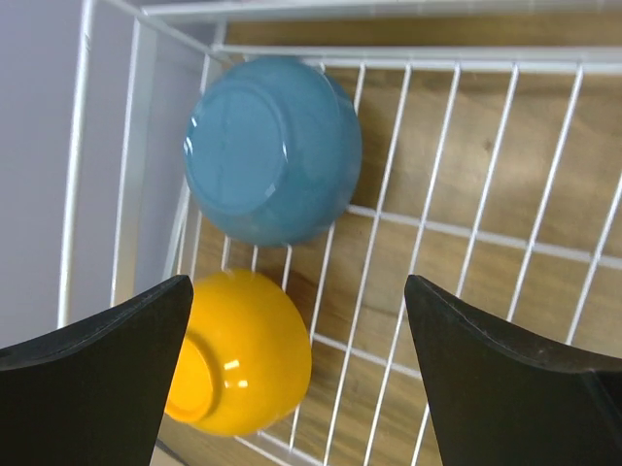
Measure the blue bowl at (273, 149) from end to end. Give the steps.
Physical size ≈ 10.4 cm
Edges: (272, 57), (272, 245)
Apparent size = 245 − 57 = 188 px
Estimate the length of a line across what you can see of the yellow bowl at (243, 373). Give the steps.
Physical size ≈ 9.7 cm
Edges: (227, 435), (265, 277)
Apparent size = √((265 − 227)² + (435 − 277)²) = 163 px
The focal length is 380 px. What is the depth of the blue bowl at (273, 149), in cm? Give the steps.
Distance = focal length × physical size ÷ apparent size = 380 × 10.4 ÷ 188 = 21.0 cm
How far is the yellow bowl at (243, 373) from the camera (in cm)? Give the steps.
Distance = focal length × physical size ÷ apparent size = 380 × 9.7 ÷ 163 = 22.6 cm
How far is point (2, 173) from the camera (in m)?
0.25
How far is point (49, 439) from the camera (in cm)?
7.2
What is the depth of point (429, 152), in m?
0.24
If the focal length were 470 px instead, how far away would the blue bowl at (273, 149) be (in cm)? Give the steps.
Distance = focal length × physical size ÷ apparent size = 470 × 10.4 ÷ 188 = 26.0 cm
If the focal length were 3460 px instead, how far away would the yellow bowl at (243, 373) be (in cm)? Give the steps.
Distance = focal length × physical size ÷ apparent size = 3460 × 9.7 ÷ 163 = 205.9 cm
